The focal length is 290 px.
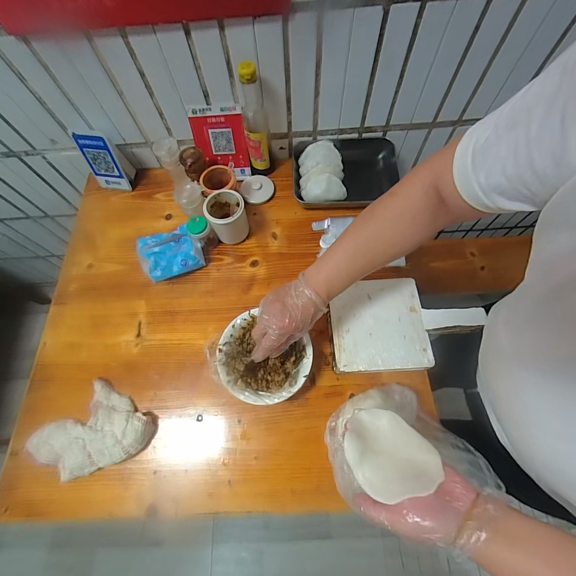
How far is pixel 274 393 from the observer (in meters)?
0.503

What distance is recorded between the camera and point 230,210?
0.667 m

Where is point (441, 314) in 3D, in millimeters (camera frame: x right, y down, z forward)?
(296, 51, 554)

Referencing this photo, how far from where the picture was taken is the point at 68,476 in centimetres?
49.8

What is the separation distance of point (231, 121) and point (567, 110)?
61.1 cm

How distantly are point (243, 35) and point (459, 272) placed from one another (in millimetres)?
871

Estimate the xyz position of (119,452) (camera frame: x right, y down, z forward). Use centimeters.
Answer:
(-29.2, 28.5, 49.7)

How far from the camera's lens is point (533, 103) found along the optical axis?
0.738 ft

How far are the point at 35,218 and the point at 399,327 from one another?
46.70 inches

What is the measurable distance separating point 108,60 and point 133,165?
0.852ft

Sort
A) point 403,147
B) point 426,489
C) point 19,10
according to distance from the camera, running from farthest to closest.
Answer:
point 403,147
point 19,10
point 426,489

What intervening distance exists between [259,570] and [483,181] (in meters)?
1.314

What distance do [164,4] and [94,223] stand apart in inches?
19.24

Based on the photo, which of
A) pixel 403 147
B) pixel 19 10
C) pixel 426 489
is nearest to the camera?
pixel 426 489

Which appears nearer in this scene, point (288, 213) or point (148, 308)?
point (148, 308)

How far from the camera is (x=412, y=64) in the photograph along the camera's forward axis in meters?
0.581

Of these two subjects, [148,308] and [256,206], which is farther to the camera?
[256,206]

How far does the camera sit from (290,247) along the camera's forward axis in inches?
26.38

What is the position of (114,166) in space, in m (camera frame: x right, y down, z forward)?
(-0.424, -0.297, 0.698)

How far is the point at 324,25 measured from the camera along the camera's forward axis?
1.737ft

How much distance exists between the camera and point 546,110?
0.706ft

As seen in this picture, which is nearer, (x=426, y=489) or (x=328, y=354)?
(x=426, y=489)

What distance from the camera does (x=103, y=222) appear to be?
72.2 cm
